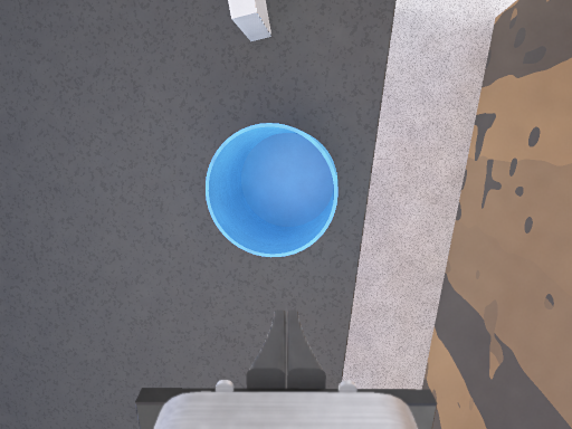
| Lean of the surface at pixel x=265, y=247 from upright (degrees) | 1 degree |
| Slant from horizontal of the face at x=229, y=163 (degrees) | 89 degrees |
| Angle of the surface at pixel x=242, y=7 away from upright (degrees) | 90 degrees |
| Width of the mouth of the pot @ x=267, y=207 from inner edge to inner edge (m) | 0.13 m |
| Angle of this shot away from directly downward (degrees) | 14 degrees |
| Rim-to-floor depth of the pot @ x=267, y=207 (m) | 0.12 m |
